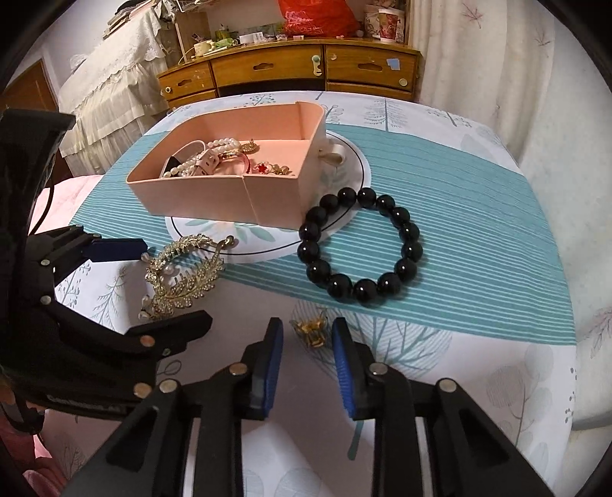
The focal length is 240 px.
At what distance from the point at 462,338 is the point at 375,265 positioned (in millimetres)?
77

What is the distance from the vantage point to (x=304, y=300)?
0.464ft

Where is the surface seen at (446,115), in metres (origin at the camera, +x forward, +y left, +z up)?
(0.285, -0.235, 0.250)

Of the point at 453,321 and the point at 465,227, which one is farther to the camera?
the point at 465,227

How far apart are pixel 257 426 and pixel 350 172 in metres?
0.210

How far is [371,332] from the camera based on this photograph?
0.128 meters

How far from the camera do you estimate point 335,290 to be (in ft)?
0.436

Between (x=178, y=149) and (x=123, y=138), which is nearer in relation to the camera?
(x=178, y=149)

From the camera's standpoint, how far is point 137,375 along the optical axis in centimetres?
7.1

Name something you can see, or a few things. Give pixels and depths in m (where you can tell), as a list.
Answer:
- comb (191, 287): 0.135 m
- wooden dresser (267, 69): 0.689 m
- black bead bracelet (317, 269)
- white round mat (344, 152): 0.174 m
- teal striped runner (477, 229): 0.160 m

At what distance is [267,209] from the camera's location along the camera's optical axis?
6.16 inches

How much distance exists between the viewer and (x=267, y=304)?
5.58 inches

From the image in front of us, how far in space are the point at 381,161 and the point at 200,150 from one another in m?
0.184

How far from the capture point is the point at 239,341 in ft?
0.428

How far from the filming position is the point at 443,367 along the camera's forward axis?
11.1 cm

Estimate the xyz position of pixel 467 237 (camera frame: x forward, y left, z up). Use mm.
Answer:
(156, -129, 20)

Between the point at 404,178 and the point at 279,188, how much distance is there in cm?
12.6

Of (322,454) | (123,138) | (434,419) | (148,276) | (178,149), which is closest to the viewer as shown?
(434,419)
